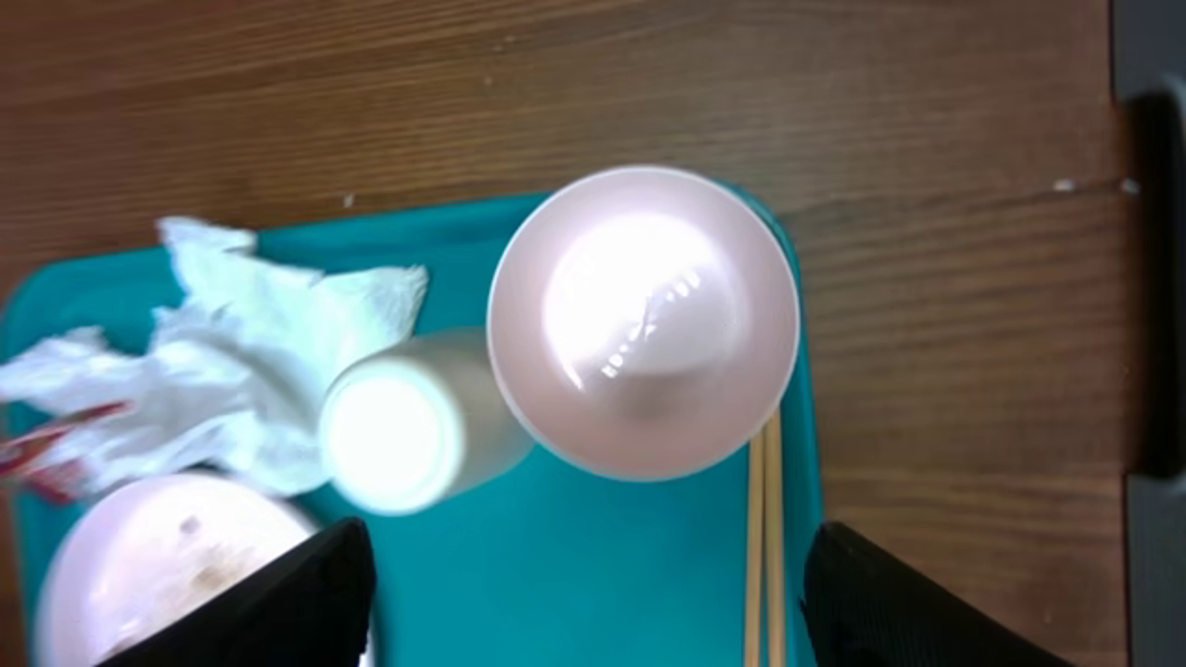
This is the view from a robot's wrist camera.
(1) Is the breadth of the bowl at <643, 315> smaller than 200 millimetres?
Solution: yes
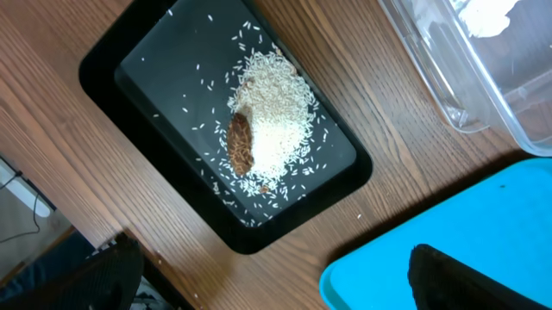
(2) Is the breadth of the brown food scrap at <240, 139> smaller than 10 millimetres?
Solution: no
